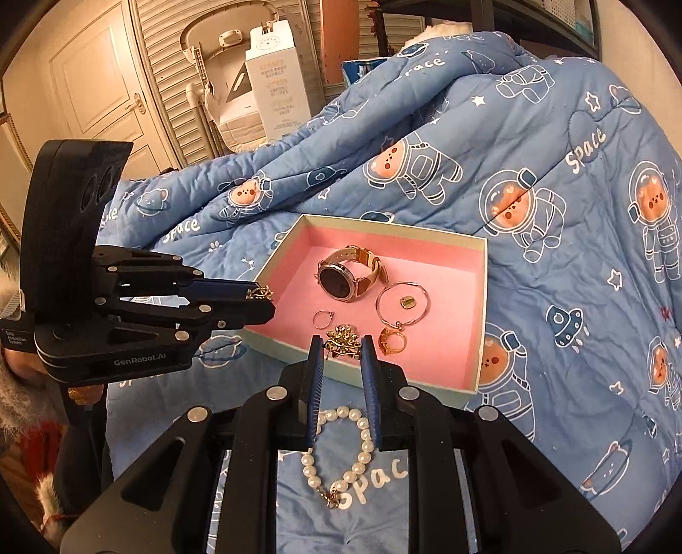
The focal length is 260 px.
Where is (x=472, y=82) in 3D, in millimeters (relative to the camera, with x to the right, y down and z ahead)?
(169, -245, 235)

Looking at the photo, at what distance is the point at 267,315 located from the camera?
161 mm

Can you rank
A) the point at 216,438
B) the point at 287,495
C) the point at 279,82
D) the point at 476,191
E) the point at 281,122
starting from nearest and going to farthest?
the point at 216,438 → the point at 287,495 → the point at 476,191 → the point at 279,82 → the point at 281,122

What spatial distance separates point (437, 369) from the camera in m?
0.197

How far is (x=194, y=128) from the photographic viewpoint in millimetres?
1063

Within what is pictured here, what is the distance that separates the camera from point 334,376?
19.7 centimetres

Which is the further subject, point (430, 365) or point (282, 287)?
point (282, 287)

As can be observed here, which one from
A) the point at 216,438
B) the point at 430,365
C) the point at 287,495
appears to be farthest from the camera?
the point at 430,365

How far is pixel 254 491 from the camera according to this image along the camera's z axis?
1.62 inches

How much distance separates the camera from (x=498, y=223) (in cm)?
23.9

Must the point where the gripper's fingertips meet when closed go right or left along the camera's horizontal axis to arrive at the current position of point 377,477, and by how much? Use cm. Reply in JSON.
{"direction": "right", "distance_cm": 2.5}

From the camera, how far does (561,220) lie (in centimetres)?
19.6

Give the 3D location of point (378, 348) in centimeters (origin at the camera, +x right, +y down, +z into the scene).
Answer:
(3.3, 6.4, 21.9)

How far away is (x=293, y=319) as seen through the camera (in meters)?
0.254

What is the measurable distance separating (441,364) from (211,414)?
0.607 feet

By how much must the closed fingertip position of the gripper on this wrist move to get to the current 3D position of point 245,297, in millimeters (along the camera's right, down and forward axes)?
(-64, -22, 37)

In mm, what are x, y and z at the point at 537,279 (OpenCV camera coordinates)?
(210, 5, 221)

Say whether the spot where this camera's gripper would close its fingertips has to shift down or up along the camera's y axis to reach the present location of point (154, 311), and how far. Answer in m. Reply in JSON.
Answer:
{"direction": "up", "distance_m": 0.018}

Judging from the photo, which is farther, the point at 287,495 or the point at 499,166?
the point at 499,166

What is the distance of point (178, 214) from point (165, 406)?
269mm

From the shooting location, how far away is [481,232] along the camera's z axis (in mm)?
254

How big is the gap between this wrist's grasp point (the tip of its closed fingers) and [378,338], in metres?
0.101

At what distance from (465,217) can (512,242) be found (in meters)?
0.060

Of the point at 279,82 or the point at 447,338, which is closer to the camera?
the point at 447,338

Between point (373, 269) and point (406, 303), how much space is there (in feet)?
0.166

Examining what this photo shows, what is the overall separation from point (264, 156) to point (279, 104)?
9.39 inches

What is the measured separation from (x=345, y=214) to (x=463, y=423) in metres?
0.298
